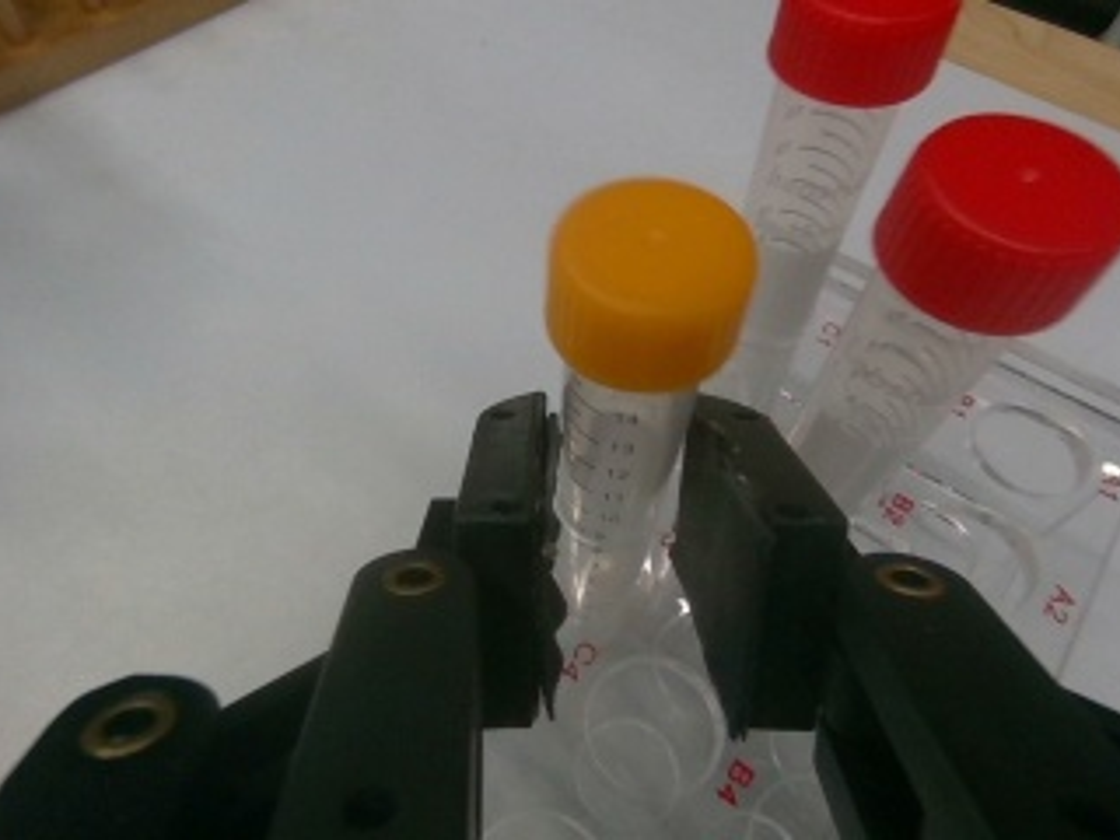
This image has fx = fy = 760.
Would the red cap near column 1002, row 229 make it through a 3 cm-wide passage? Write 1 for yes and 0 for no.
1
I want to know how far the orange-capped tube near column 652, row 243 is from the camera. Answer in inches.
About 2.3 in.
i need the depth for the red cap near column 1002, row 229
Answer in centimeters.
About 6.8 cm.
